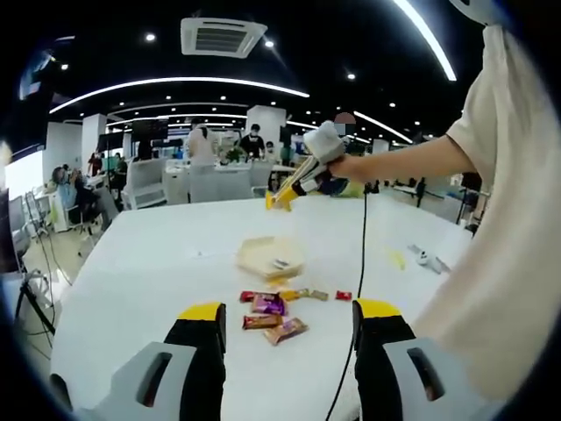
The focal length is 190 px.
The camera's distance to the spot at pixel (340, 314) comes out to 0.382m.
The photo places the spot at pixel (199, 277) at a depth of 0.456m.
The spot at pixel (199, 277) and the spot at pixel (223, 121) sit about 6.373m from each other.
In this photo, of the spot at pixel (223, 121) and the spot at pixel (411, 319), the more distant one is the spot at pixel (223, 121).
